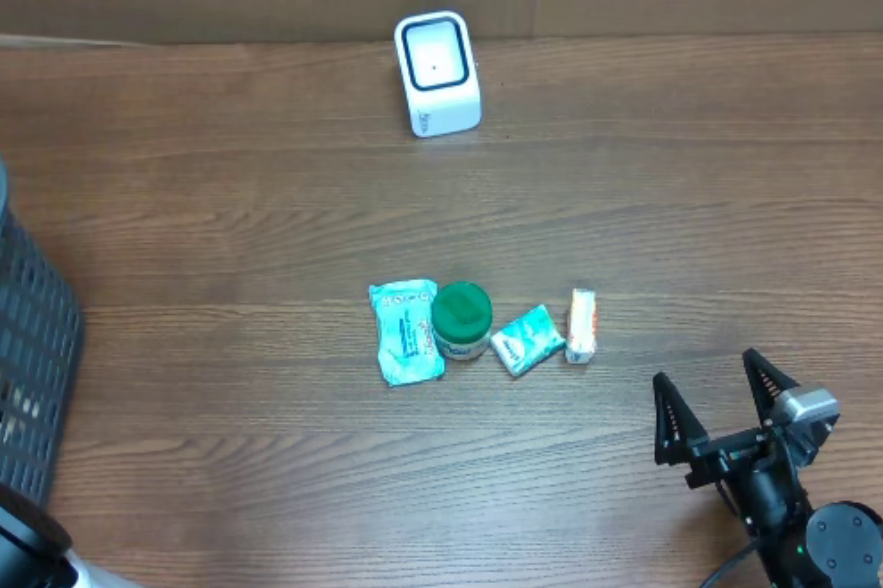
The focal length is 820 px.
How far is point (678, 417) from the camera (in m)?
0.691
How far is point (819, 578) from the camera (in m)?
0.601
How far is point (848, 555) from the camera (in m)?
0.585
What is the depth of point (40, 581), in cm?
48.5
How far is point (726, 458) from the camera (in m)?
0.671
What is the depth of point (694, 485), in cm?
71.1
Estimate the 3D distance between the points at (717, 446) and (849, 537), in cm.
12.2
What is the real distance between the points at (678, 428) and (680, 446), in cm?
1.6
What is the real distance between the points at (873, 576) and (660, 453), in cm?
19.4
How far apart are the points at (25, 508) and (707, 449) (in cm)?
50.6
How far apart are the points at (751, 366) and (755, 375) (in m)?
0.009
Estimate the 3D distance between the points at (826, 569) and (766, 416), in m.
0.200
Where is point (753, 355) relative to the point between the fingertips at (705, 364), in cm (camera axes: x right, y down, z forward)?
4.6, -0.8, 0.5
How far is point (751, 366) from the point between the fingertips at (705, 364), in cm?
4.8
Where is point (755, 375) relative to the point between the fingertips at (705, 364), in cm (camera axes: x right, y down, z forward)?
5.0, 1.1, 1.0
